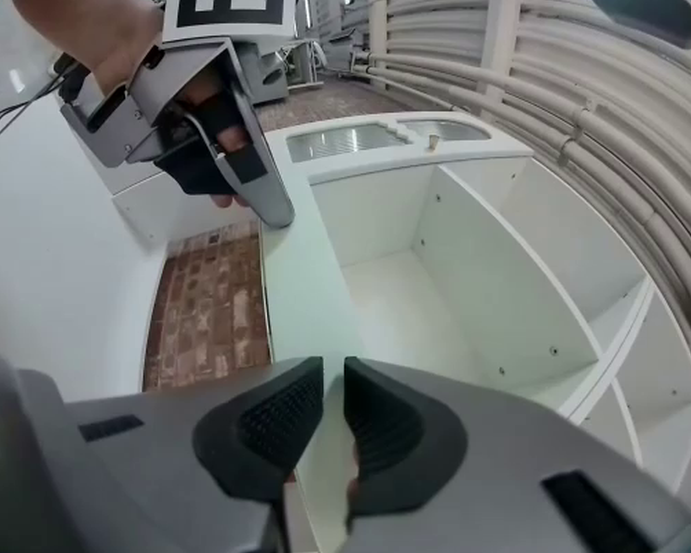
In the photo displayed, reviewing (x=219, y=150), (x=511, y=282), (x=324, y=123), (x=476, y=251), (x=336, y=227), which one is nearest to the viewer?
(x=219, y=150)

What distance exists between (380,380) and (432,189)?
397mm

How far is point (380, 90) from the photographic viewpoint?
2.077 meters

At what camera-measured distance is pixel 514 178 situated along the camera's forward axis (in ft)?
1.458

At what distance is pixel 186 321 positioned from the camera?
519mm

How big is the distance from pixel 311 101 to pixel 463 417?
8.744 ft

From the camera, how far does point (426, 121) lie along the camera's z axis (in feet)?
1.577

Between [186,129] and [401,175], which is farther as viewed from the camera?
[401,175]

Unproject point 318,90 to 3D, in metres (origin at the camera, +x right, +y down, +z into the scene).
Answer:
(-0.334, -2.536, 2.201)

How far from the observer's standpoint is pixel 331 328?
0.421ft

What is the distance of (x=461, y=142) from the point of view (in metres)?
0.365

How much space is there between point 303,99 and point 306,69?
0.831m

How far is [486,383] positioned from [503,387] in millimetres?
41

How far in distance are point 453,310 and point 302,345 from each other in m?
0.403

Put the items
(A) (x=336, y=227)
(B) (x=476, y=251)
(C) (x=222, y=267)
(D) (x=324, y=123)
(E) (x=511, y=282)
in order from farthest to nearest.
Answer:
(C) (x=222, y=267) → (D) (x=324, y=123) → (A) (x=336, y=227) → (B) (x=476, y=251) → (E) (x=511, y=282)

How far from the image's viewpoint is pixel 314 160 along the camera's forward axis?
32.6 centimetres

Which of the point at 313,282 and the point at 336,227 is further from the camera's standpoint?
the point at 336,227

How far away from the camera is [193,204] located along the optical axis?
52.3cm

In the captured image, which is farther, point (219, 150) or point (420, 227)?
point (420, 227)

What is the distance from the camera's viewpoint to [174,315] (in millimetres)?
527

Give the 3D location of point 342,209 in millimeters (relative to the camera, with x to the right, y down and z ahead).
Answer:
(-6, -122, 368)

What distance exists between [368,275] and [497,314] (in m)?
0.289

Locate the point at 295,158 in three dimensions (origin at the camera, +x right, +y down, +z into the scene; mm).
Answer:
(-94, -223, 352)
